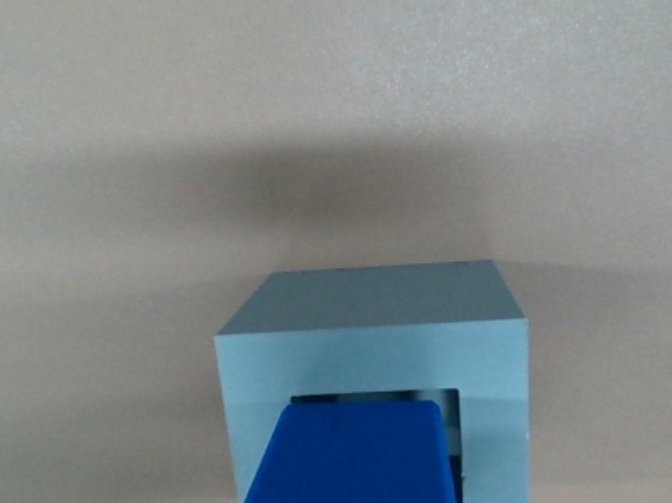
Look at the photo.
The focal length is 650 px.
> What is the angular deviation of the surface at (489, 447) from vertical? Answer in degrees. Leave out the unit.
86
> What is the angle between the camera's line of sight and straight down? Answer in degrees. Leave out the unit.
12
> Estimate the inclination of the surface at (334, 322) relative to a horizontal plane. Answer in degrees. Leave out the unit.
87
